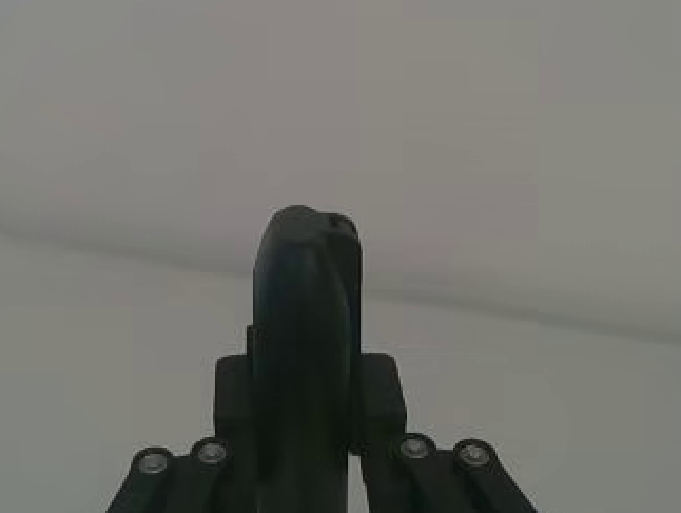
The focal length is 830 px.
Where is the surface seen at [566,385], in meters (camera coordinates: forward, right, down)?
(0.485, 0.126, 0.072)

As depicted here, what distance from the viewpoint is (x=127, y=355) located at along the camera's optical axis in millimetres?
482

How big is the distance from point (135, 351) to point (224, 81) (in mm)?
187

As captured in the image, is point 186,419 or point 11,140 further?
point 11,140

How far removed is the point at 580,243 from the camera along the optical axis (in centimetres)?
54.4

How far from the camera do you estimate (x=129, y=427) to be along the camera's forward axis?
0.42 meters

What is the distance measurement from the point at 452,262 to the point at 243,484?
0.43 metres

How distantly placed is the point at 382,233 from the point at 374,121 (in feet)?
0.26

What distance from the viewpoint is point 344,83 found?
527 mm

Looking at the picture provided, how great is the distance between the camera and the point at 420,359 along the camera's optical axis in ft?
1.61

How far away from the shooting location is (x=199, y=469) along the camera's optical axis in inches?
5.82

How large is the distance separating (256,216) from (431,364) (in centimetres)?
17.1

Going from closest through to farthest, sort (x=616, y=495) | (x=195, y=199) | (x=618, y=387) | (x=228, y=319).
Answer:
(x=616, y=495), (x=618, y=387), (x=228, y=319), (x=195, y=199)

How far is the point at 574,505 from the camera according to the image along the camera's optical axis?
1.311 feet

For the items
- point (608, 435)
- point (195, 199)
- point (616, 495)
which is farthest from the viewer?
point (195, 199)

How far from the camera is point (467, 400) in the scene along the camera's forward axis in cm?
46.3

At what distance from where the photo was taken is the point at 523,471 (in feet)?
1.36

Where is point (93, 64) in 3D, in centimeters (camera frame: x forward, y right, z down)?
(55.7, -17.2, -13.3)

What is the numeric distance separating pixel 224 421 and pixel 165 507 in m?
0.02

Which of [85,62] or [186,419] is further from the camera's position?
[85,62]

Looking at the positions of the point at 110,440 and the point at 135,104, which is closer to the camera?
the point at 110,440

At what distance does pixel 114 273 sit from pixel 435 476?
0.46 m

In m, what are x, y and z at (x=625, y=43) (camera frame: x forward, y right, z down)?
(0.481, 0.162, -0.123)
